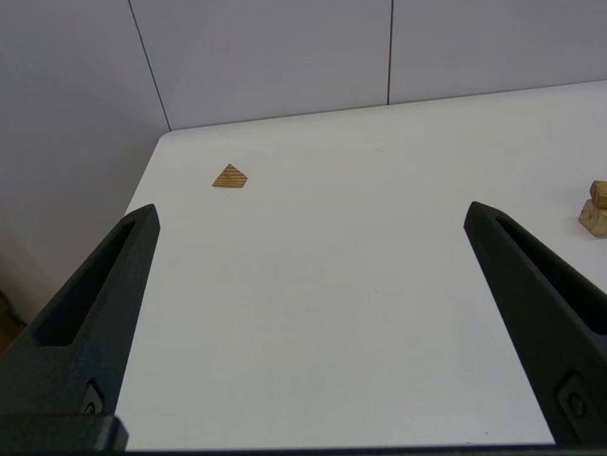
Please identify which of point (177, 318) and point (214, 237) is nearest the camera.
Answer:
Point (177, 318)
depth from camera for point (42, 301)
(in cm)
Answer:
About 110.6 cm
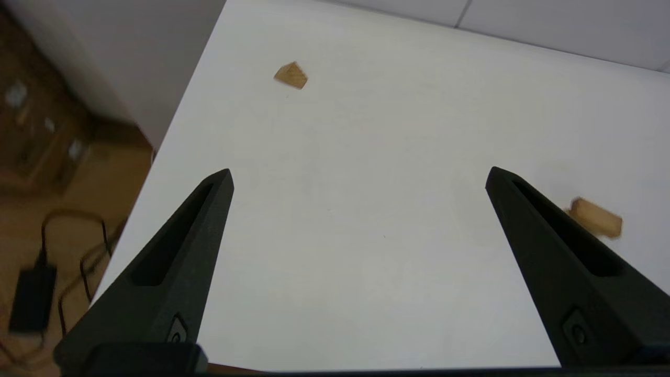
Please identify which of point (46, 264) and point (313, 181) is nearest the camera.
Answer:
Point (313, 181)
depth from camera for point (435, 265)
(in cm)
Answer:
About 42.6 cm
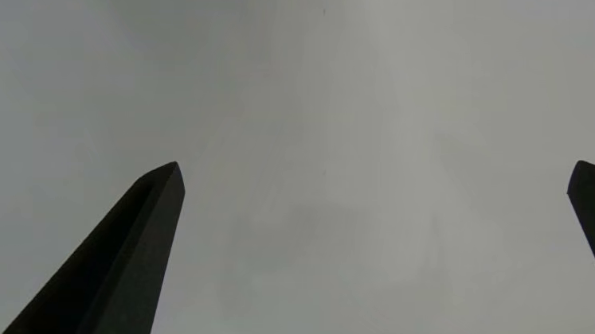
Please identify which of point (133, 50) and point (493, 225) is nearest the camera.
Answer:
Point (133, 50)
depth from camera for point (533, 56)
(in cm)
Answer:
About 26.1 cm
